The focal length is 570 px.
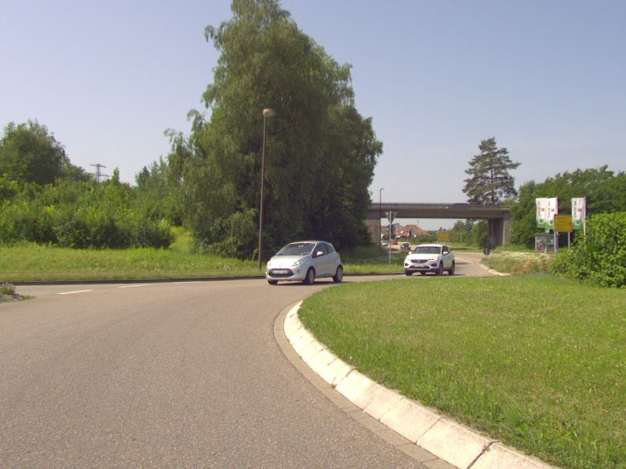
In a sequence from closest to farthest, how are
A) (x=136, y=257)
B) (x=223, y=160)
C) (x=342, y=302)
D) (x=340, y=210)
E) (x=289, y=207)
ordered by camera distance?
(x=342, y=302) → (x=136, y=257) → (x=223, y=160) → (x=289, y=207) → (x=340, y=210)

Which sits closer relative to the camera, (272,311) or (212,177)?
(272,311)

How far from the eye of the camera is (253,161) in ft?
120

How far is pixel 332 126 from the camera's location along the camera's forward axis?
45.3 meters

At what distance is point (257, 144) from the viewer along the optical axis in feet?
125

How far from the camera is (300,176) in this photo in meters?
41.3

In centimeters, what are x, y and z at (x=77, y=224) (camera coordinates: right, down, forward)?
(-1466, -62, 3492)

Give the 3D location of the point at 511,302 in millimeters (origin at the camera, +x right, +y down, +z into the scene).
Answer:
(3356, 1122, 9817)

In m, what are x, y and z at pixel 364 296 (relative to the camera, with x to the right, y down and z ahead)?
(1.02, 1.21, 11.60)

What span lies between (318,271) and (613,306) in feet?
38.0

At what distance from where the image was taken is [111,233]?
36.2 m

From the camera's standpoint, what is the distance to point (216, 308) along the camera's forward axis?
37.8 feet

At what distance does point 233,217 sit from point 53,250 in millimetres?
11016

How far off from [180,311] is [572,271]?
9.92 m

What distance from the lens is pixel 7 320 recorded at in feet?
33.3

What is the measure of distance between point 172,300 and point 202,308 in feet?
6.78

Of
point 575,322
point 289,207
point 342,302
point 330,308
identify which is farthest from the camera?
point 289,207

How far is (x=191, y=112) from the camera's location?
131 feet

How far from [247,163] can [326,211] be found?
11922mm

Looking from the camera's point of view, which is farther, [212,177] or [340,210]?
[340,210]

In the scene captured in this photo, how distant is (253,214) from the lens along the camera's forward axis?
36024 millimetres

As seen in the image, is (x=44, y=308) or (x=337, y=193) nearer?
(x=44, y=308)

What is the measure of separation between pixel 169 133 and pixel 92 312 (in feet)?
96.1
